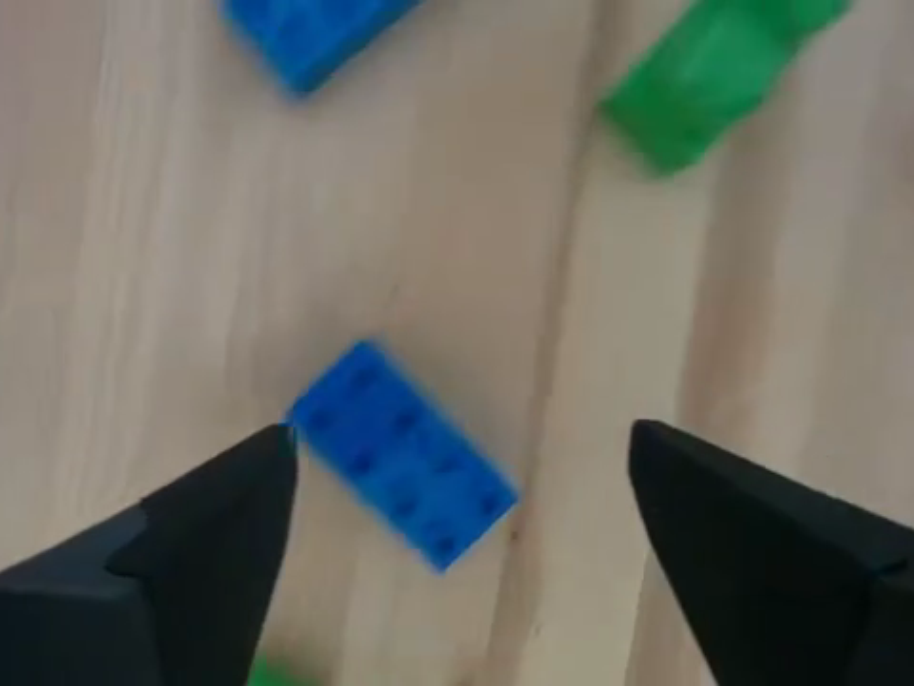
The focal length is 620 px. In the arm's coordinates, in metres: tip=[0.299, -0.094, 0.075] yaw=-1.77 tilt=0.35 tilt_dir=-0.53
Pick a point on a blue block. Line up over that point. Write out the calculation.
Blue block: at (381, 435)
Spot straight below the gripper: (414, 411)
Offset right in the image ~ -0.009 m
Offset up in the image ~ -0.006 m
Image right, in the arm's axes = (cos(yaw), sin(yaw)) = (cos(-1.77), sin(-1.77)) = (-0.198, -0.980)
Image up, in the arm's axes = (-sin(yaw), cos(yaw)) = (0.980, -0.198)
Move = offset right * image right + offset up * image up = -0.009 * (-0.198, -0.980) + (-0.006) * (0.980, -0.198) = (-0.004, 0.010) m
Target = tip + move = (0.299, -0.094) + (-0.004, 0.010) = (0.295, -0.084) m
Distance to move = sqrt((-0.004)**2 + 0.010**2) = 0.011 m
Lined up already (within 0.02 m)? 0.011 < 0.02, so yes
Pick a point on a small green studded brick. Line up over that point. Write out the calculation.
Small green studded brick: at (707, 75)
Spot straight below the gripper: (414, 411)
Offset right in the image ~ 0.078 m
Offset up in the image ~ 0.092 m
Image right, in the arm's axes = (cos(yaw), sin(yaw)) = (cos(-1.77), sin(-1.77)) = (-0.198, -0.980)
Image up, in the arm's axes = (-sin(yaw), cos(yaw)) = (0.980, -0.198)
Move = offset right * image right + offset up * image up = 0.078 * (-0.198, -0.980) + 0.092 * (0.980, -0.198) = (0.075, -0.095) m
Target = tip + move = (0.299, -0.094) + (0.075, -0.095) = (0.374, -0.189) m
Distance to move = sqrt(0.075**2 + (-0.095)**2) = 0.121 m
Lined up already (within 0.02 m)? 0.121 >= 0.02, so no
